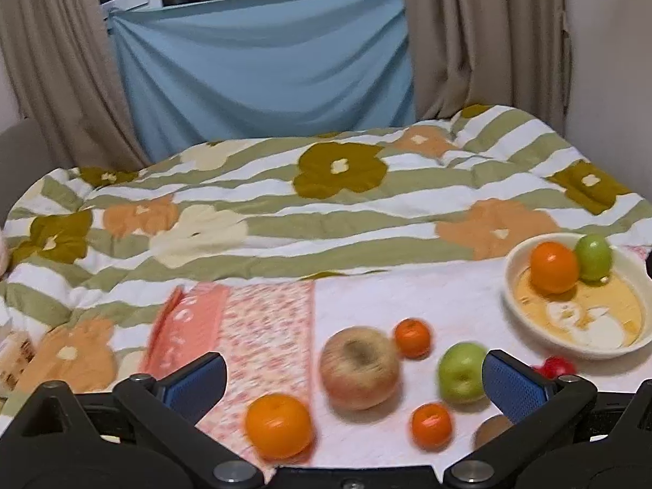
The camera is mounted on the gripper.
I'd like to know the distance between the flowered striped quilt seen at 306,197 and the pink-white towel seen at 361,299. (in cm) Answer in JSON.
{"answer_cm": 61.3}

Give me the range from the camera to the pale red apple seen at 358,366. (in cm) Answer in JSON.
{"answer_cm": 31.6}

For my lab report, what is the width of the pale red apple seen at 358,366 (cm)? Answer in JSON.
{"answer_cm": 6.9}

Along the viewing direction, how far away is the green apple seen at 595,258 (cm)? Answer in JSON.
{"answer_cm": 41.0}

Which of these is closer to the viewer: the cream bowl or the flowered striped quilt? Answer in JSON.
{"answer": "cream bowl"}

